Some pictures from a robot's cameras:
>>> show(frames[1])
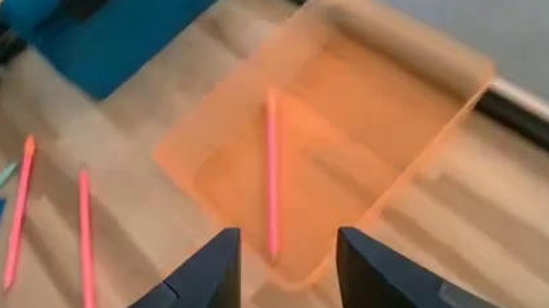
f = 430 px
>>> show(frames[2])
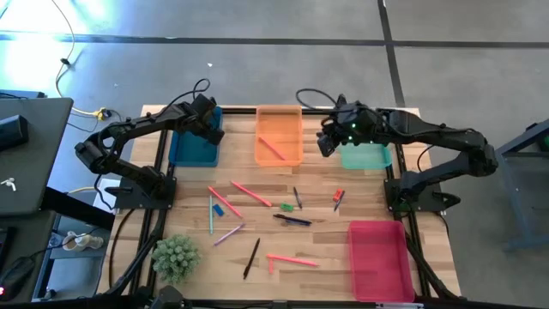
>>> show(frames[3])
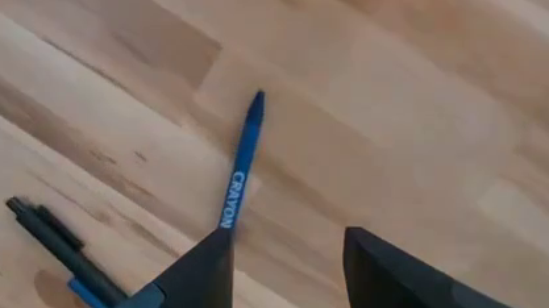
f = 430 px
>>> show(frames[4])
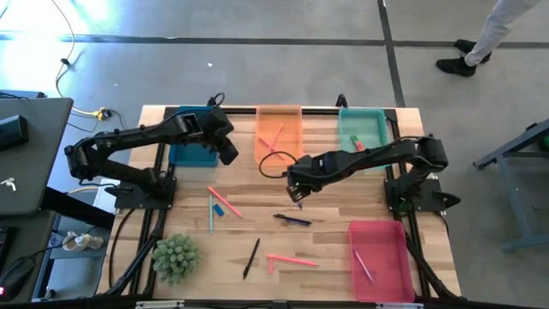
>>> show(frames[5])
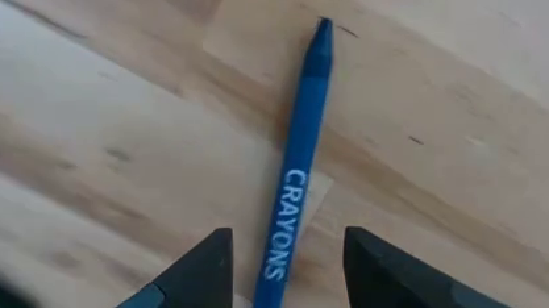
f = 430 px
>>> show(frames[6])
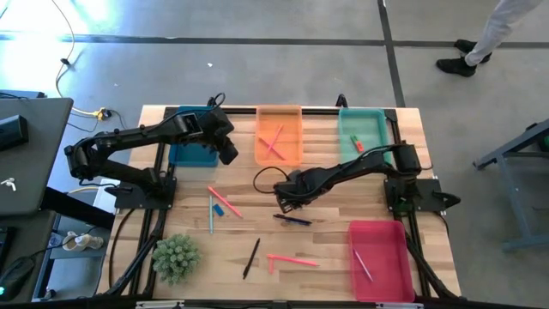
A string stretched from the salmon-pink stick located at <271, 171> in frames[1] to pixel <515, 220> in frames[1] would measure 21.8 centimeters.
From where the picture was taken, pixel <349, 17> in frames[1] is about 46.1 centimeters away.
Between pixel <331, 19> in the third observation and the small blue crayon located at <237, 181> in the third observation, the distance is 8.6 centimeters.
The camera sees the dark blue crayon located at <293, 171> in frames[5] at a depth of 11.3 centimeters.
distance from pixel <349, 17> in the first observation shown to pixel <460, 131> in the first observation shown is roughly 16.4 centimeters
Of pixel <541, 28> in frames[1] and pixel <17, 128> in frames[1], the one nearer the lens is pixel <17, 128> in frames[1].
